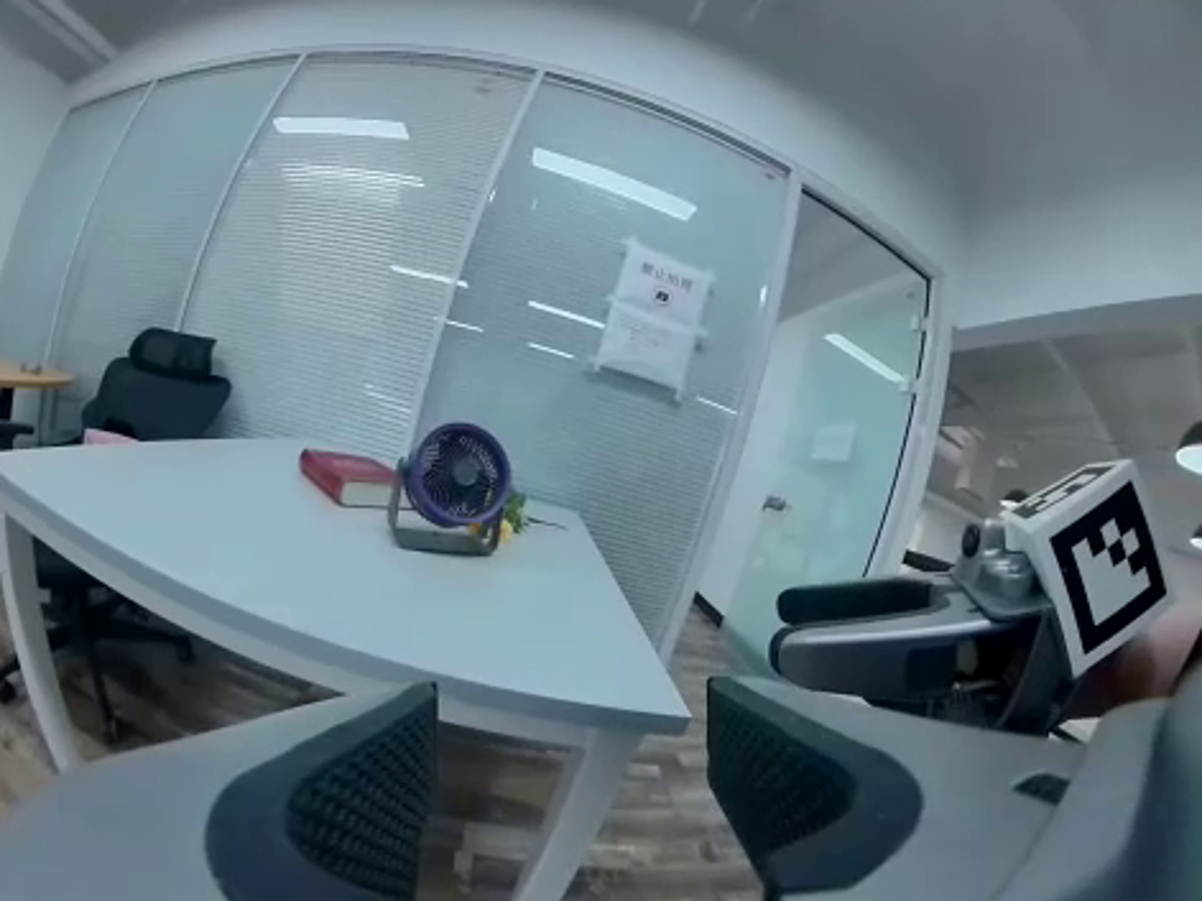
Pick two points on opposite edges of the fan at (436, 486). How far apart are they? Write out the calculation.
Physical size ~ 16.7 cm
Edges: (396, 482), (508, 493)
Size in the image = sqrt((508 - 396)**2 + (493 - 482)**2) = 113 px
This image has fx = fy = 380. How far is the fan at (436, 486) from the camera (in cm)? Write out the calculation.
Distance = focal length * physical size / size in the image = 380 * 16.7 / 113 = 56.2 cm
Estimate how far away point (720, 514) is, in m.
1.431
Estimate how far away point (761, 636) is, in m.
2.192
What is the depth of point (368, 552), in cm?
47.6
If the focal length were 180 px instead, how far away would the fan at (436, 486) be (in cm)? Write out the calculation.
Distance = focal length * physical size / size in the image = 180 * 16.7 / 113 = 26.6 cm
